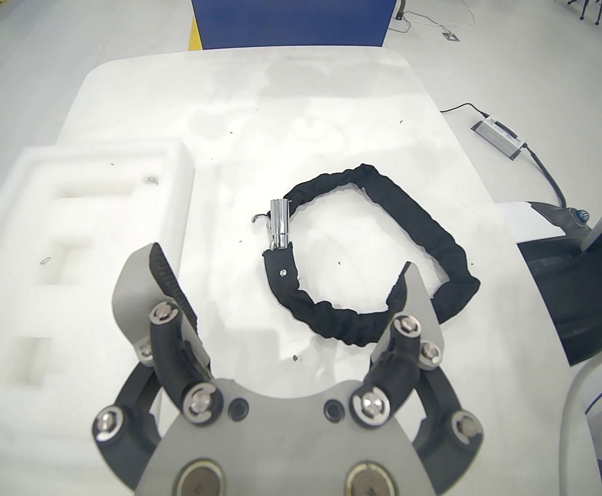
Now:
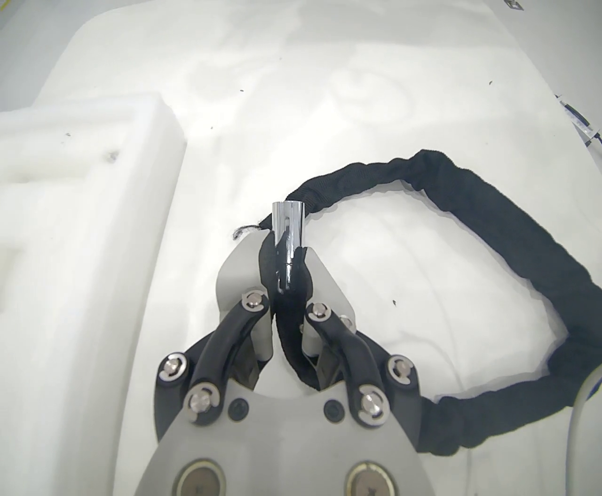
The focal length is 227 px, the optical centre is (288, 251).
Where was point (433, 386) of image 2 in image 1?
[368, 307]
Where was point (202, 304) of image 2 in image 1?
[219, 272]
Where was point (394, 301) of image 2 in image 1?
[339, 262]
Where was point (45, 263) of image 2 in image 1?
[111, 248]
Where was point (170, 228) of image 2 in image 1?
[191, 226]
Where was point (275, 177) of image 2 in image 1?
[260, 190]
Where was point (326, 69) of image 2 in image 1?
[289, 116]
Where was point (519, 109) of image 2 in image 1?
[420, 138]
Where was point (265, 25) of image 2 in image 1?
[243, 82]
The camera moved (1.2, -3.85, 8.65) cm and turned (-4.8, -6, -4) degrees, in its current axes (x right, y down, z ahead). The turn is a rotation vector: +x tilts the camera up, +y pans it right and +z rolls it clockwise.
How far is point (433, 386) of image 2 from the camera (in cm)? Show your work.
In image 1: (368, 307)
Lens distortion: too large to triangulate
Depth by eye ≈ 13.1 cm
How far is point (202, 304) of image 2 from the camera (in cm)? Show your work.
In image 1: (219, 272)
Lens distortion: small
With the camera's turn undone = (219, 272) rotated by (4.8, 6, 4) degrees = (244, 249)
Disparity in y = 249 - 304 = -55 px
Pixels from centre = 249 - 251 = -2 px
Depth = (focal length * move down - pixels from centre * move ahead) / disparity = (227 * (-3.85) - (-2) * 8.65) / (-55) = (-873.95 - (-17.3)) / (-55) = -856.65 / (-55) = 15.6 cm
